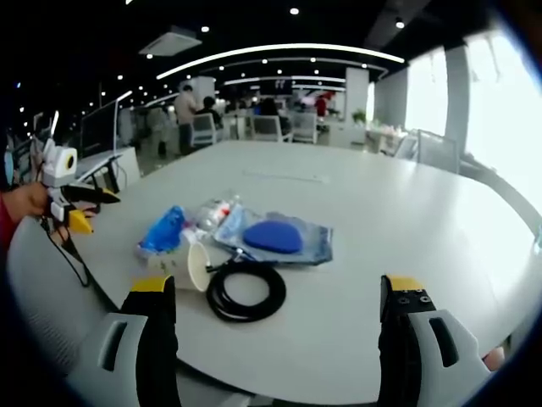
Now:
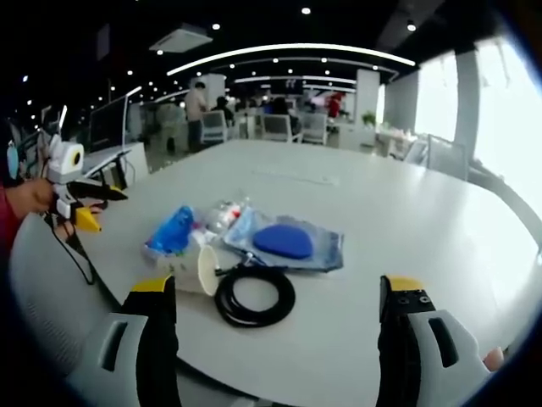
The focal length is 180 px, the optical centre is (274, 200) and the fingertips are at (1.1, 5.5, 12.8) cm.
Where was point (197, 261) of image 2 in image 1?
[187, 257]
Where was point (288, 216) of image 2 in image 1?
[277, 213]
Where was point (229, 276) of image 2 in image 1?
[220, 273]
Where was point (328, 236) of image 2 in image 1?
[317, 231]
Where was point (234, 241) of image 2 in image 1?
[224, 238]
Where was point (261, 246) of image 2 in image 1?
[251, 242]
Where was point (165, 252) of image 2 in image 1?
[157, 250]
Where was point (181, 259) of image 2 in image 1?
[172, 256]
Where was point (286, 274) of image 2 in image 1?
[276, 268]
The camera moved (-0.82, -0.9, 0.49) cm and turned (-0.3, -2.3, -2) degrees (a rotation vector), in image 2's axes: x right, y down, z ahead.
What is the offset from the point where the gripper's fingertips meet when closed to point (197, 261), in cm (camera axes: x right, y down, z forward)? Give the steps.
Match in image 1: (187, 257)
Lens distortion: too large to triangulate
Depth ≈ 20.3 cm
Right of the camera ≈ -9.8 cm
Down from the camera ≈ 7.8 cm
From the fingertips = (right, down, depth) − fingertips = (-9.8, 7.8, 20.3) − (1.1, 5.5, 12.8) = (-10.9, 2.3, 7.5) cm
Between the fingers? no
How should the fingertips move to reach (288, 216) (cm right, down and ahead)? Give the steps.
Match in image 1: (277, 213)
Lens distortion: small
Without the rotation = (277, 213) rotated by (0.3, 2.3, 2) degrees = (284, 212)
Shift in x = 284 − 288 = -4 px, too small to triangulate
Depth ≈ 38.2 cm
Right of the camera = (x − centre x) × depth / focal length = (288 − 274) × 38.2 / 180 = 3.0 cm
Down from the camera = (y − centre y) × depth / focal length = (216 − 200) × 38.2 / 180 = 3.4 cm
From the fingertips = (right, down, depth) − fingertips = (3.0, 3.4, 38.2) − (1.1, 5.5, 12.8) = (1.9, -2.1, 25.4) cm
Between the fingers? no
